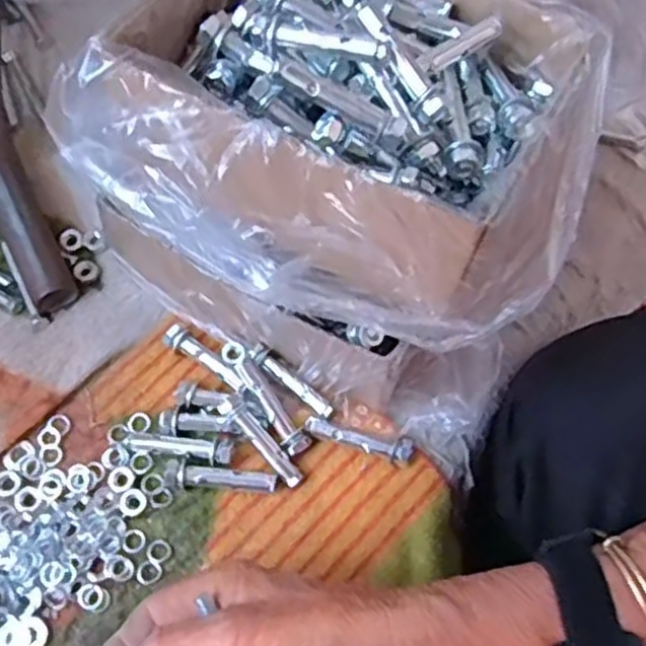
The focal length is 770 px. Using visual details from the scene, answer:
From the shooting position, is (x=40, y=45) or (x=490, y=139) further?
(x=40, y=45)

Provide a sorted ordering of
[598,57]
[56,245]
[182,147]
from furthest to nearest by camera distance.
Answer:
[56,245], [598,57], [182,147]

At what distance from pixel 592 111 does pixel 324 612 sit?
232mm

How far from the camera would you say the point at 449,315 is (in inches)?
12.80

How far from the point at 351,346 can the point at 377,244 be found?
0.069 m

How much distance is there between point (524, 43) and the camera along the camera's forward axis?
35.5 centimetres

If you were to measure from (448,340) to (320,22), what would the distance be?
0.480ft

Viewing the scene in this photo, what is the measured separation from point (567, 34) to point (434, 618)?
0.248 meters

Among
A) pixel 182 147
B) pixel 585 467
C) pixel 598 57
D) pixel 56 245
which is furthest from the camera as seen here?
pixel 56 245

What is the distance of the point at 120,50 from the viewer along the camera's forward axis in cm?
30.5

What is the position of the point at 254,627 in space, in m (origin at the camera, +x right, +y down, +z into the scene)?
(-0.027, 0.118, 0.295)

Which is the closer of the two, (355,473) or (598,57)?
(598,57)

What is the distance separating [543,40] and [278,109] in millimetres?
121

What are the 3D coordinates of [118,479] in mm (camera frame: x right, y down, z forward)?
(-106, 81, 395)

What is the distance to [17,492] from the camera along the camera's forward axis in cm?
39.2

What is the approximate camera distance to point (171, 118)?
0.296m

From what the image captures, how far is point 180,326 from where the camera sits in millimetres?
431

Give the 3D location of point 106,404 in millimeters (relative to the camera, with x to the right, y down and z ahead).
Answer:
(-117, 44, 416)

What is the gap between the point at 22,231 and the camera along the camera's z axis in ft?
1.396

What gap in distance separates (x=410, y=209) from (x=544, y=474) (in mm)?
168

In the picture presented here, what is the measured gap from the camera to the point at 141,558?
1.248 ft

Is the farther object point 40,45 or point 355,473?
point 40,45

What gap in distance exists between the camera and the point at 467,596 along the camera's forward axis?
30.7 centimetres
